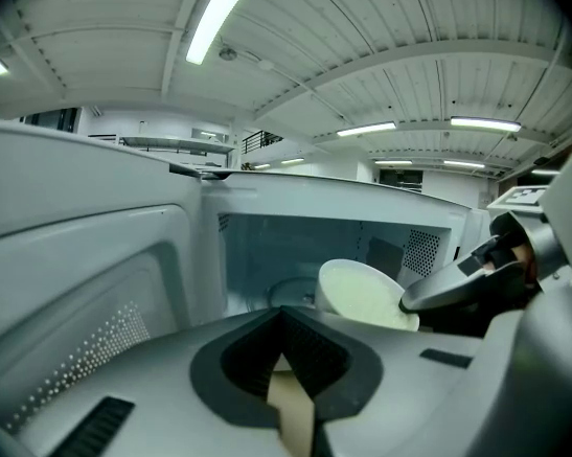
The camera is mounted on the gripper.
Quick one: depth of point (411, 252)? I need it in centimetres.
Approximately 23.0 cm
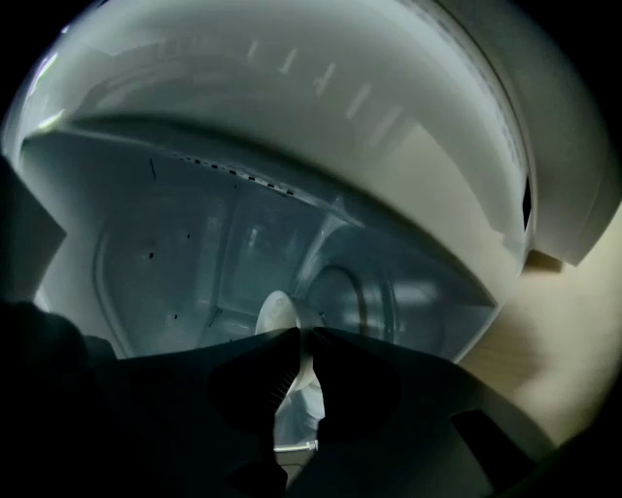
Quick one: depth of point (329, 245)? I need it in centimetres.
Approximately 23.0 cm
